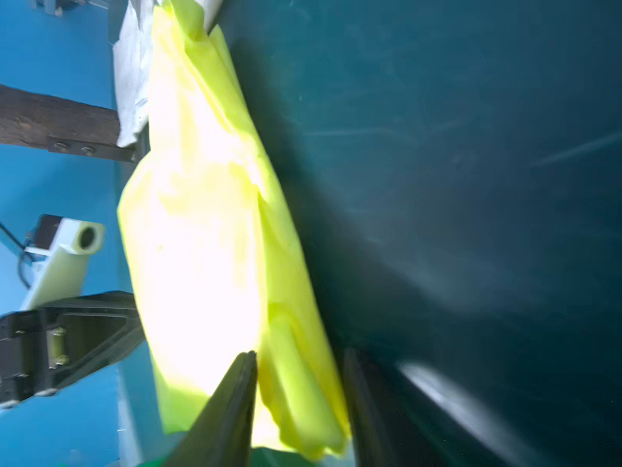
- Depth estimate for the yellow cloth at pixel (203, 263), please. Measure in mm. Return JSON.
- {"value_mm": 131}
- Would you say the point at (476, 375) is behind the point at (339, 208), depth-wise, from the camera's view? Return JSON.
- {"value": false}
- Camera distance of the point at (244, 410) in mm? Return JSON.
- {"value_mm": 74}
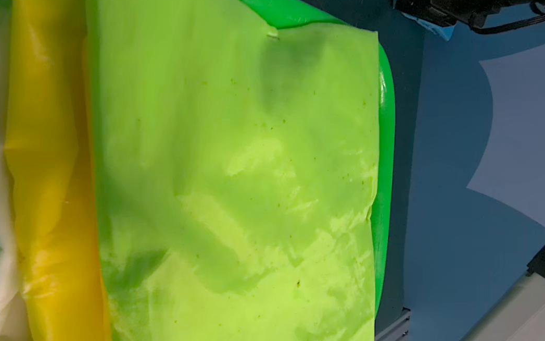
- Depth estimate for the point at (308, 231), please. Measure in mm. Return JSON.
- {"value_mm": 216}
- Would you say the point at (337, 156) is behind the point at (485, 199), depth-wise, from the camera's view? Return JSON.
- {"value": false}
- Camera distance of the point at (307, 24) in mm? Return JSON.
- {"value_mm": 226}
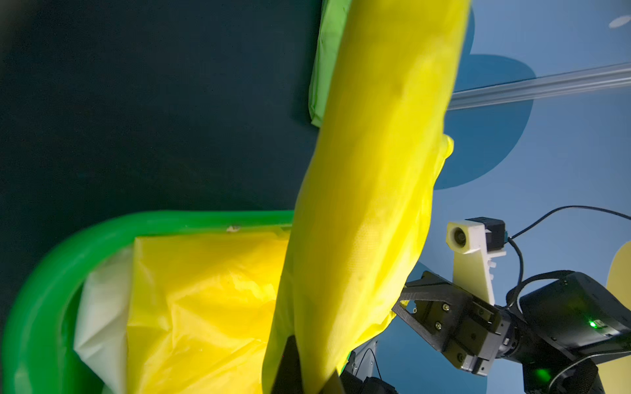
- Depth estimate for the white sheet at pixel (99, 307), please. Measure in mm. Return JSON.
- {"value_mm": 128}
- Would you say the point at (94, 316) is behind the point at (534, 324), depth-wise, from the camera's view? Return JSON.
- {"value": false}
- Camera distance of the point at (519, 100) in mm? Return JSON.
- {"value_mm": 594}
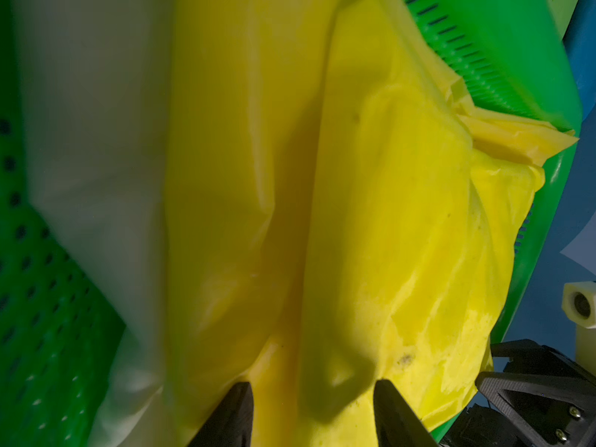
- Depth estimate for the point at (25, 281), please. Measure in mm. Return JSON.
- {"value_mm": 77}
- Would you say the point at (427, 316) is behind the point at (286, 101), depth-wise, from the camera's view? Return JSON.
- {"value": true}
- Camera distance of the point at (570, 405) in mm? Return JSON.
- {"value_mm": 173}
